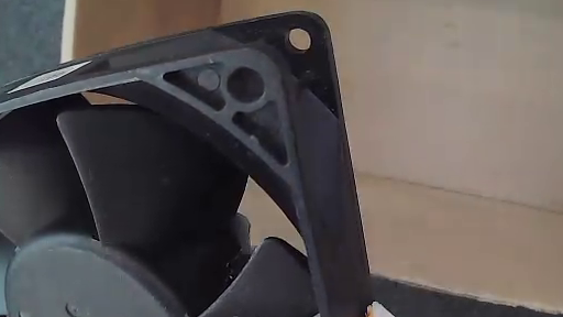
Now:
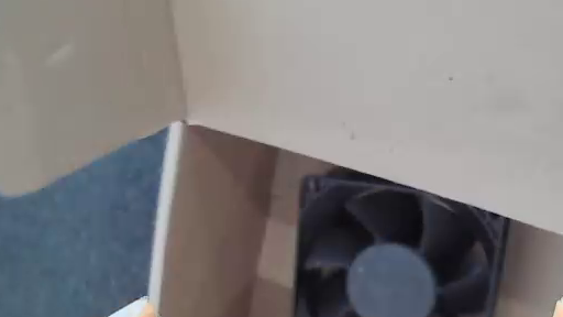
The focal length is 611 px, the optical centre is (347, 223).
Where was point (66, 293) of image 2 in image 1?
hidden
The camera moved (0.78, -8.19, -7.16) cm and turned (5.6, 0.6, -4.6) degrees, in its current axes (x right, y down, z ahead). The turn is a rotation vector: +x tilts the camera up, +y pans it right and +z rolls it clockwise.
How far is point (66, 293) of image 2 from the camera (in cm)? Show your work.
In image 1: hidden, so can't triangulate
Depth ≈ 38.0 cm
